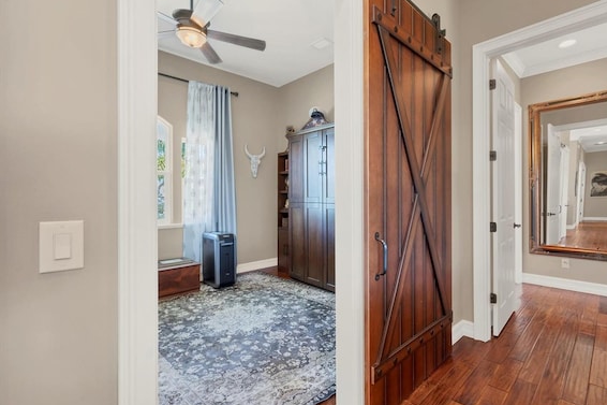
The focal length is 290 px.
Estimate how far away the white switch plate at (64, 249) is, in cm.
70.0
